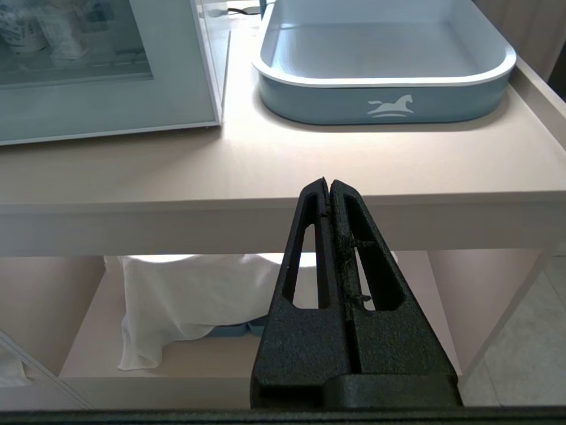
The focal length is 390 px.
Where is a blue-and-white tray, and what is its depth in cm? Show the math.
Position in the image: (384, 100)
Edge pixels: (253, 62), (516, 62)
Size in pixels = 516 - 253 = 263 px
Actual size ≈ 32.4 cm
Depth = focal length * actual size / size in pixels = 390 * 32.4 / 263 = 48.0 cm
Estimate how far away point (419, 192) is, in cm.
39.6
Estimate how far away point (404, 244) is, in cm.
44.7
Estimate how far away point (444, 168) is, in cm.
42.0
